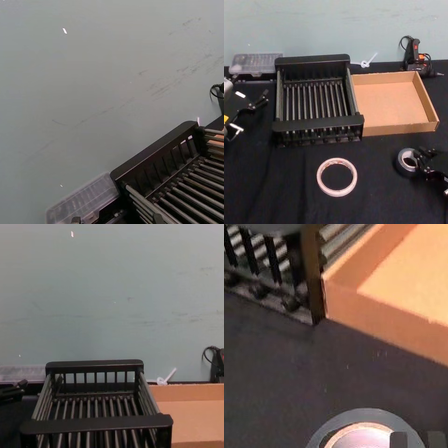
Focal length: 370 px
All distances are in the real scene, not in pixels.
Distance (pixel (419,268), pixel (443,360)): 12 cm
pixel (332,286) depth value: 27 cm
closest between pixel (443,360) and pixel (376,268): pixel (443,360)
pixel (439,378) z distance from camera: 25 cm
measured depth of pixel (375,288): 32 cm
